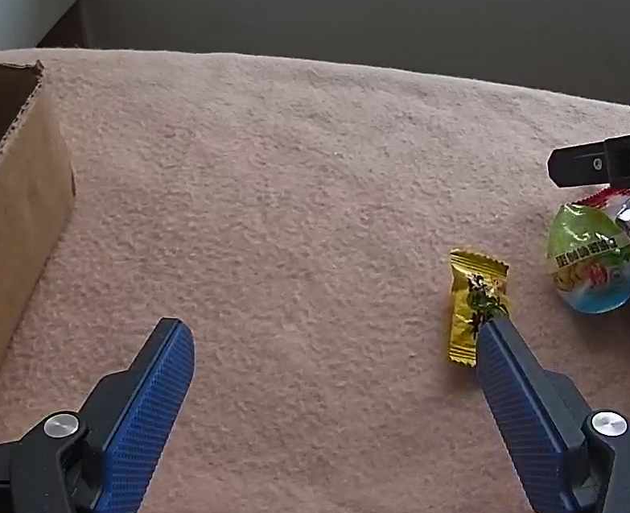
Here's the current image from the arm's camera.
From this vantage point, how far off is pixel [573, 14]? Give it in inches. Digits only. 24.6
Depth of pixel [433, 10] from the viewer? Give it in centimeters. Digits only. 64.3
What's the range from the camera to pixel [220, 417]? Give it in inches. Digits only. 5.9
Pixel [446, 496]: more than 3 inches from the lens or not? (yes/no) Yes
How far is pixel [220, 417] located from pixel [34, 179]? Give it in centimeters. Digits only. 10.2
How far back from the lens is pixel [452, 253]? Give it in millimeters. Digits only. 186
